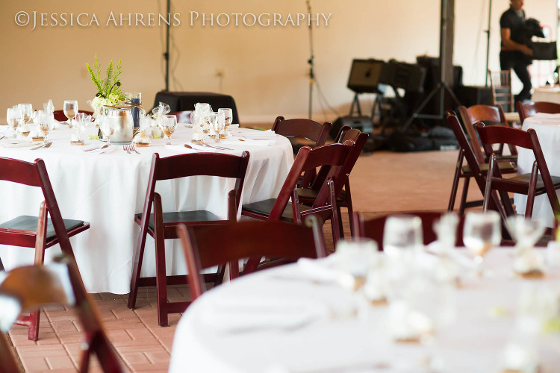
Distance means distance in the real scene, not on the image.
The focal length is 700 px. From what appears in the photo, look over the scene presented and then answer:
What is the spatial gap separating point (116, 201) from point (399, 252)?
6.83ft

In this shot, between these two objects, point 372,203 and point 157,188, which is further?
point 372,203

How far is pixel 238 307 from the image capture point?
56.9 inches

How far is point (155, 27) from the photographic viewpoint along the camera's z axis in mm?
10812

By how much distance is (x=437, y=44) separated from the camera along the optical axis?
12266mm

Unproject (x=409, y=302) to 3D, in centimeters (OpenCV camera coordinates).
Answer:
(23, 21, 123)

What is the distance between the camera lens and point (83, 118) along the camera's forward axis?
377cm

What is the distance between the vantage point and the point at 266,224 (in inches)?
78.1

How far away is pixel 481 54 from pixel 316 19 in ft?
10.4

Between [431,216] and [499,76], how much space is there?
668 centimetres

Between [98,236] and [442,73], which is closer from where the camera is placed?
[98,236]

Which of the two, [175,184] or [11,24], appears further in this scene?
[11,24]

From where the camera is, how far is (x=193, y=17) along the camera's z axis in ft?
36.1

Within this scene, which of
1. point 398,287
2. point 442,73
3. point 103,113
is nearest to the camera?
point 398,287

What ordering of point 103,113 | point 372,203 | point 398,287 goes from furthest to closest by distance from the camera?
1. point 372,203
2. point 103,113
3. point 398,287

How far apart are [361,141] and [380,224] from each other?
1917 mm

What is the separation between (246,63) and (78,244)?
833 centimetres

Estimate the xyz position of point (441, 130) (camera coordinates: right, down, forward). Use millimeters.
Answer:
(2199, -757, 9484)

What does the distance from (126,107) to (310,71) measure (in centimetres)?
822

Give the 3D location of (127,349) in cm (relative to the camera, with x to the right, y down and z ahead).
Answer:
(-66, 70, 300)

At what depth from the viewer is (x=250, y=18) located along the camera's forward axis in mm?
11328

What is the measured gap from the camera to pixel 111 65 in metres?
3.89

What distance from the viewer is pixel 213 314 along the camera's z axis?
1406mm
